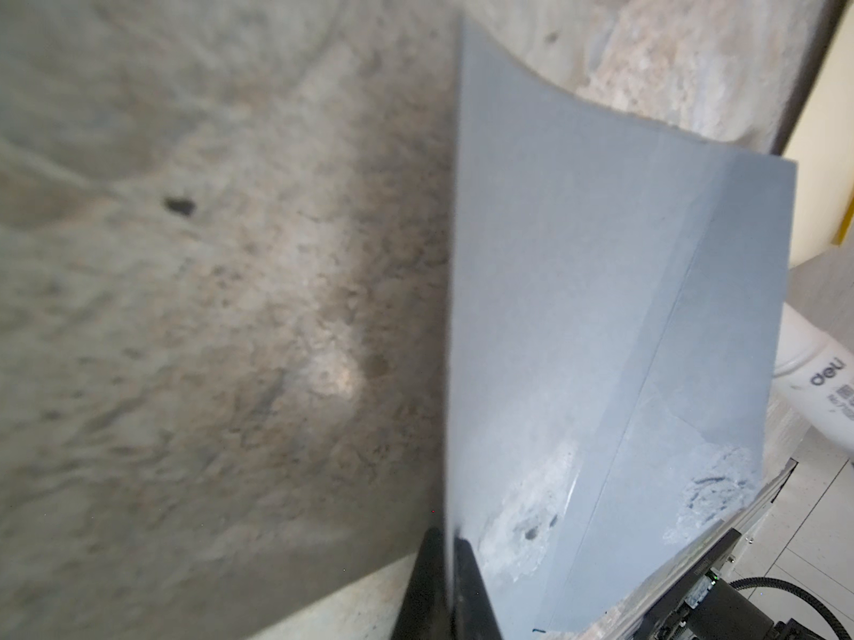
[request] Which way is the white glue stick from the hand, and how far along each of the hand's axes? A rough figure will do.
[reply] That's 0.17 metres to the right, 0.00 metres up and 0.07 metres forward.
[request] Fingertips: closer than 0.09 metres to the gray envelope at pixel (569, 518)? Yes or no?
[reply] Yes
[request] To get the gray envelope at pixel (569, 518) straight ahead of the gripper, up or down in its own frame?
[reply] For pointing at the gray envelope at pixel (569, 518), the required vertical shift in the tool frame is down.
